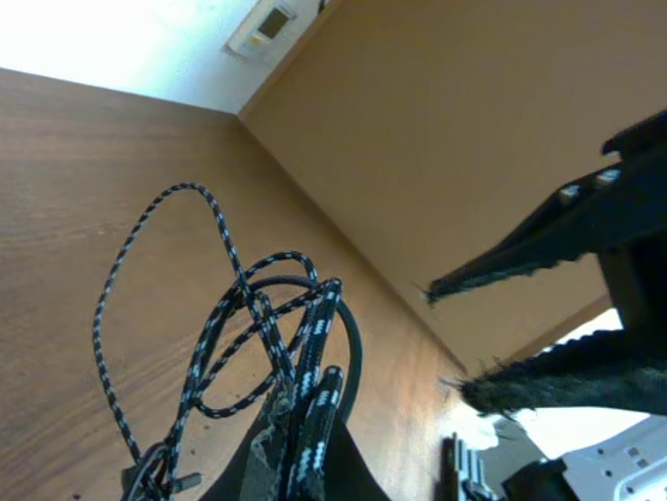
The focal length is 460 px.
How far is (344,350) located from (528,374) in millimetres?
521

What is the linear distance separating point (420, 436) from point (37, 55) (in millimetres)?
705

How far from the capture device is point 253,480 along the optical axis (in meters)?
0.060

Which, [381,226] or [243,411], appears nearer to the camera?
[243,411]

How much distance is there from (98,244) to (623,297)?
1.371ft

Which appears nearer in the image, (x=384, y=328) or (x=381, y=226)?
(x=384, y=328)

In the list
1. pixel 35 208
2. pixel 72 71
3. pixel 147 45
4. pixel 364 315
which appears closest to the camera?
pixel 35 208

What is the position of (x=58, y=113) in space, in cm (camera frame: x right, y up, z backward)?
(-32.9, 16.4, -52.7)

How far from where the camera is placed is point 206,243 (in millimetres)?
575

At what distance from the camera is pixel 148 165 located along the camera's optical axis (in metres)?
0.600

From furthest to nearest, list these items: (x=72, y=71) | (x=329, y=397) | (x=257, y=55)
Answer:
(x=257, y=55) → (x=72, y=71) → (x=329, y=397)

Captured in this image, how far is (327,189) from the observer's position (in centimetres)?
104.2

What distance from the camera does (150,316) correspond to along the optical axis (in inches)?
16.31

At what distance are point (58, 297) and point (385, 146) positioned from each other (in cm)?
76.4

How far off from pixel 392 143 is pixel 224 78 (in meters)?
0.370

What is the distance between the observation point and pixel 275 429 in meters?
0.074

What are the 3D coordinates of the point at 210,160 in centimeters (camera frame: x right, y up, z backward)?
(-21.0, 15.4, -77.2)

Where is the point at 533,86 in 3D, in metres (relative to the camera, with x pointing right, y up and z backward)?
(0.382, 0.313, -0.895)

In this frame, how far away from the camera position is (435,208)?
987mm

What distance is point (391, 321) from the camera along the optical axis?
2.902 ft

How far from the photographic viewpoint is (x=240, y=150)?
91.9 centimetres

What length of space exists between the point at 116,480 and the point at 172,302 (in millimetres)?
190

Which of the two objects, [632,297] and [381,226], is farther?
[381,226]
